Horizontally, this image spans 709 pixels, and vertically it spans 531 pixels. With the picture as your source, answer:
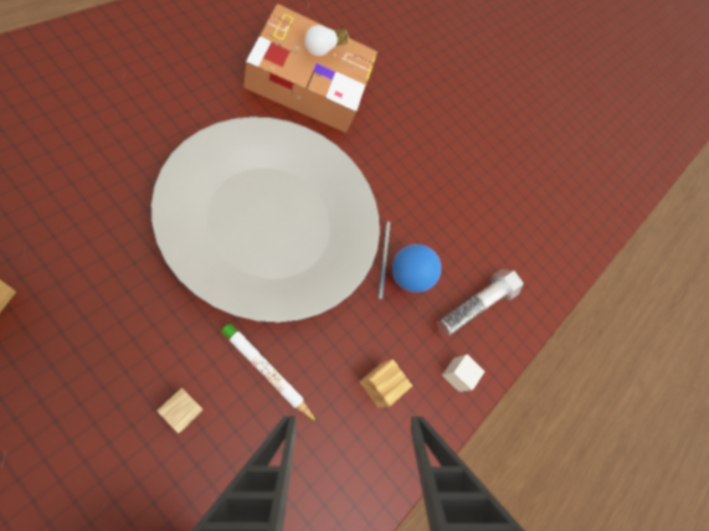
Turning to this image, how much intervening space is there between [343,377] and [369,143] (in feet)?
0.787

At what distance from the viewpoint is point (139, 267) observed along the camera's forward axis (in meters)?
0.327

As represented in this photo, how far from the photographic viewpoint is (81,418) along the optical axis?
281mm

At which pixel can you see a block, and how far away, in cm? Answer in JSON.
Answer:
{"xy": [385, 383], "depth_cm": 33.1}

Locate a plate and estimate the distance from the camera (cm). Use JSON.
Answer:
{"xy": [265, 218], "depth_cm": 37.1}

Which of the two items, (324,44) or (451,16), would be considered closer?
(324,44)

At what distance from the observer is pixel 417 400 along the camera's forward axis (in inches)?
14.27

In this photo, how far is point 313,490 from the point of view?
1.023 ft

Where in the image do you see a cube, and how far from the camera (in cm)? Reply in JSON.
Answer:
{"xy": [180, 411], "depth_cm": 28.4}

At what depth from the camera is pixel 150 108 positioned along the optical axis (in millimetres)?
377

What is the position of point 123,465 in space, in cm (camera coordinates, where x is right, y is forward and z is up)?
(-15.5, 27.9, -13.5)

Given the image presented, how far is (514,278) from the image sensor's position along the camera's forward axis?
16.11 inches

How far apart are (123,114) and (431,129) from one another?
30.9 cm

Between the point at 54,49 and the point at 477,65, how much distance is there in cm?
45.8

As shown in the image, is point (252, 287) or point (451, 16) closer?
point (252, 287)

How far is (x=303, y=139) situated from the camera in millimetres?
395

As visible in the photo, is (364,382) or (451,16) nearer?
(364,382)

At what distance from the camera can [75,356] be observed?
11.49 inches

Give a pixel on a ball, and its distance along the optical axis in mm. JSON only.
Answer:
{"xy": [416, 268], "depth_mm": 361}

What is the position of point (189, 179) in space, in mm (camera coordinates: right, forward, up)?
(-138, 351, 72)

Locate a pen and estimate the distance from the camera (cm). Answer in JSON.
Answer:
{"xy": [266, 369], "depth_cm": 32.2}

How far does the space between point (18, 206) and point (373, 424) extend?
0.323 metres
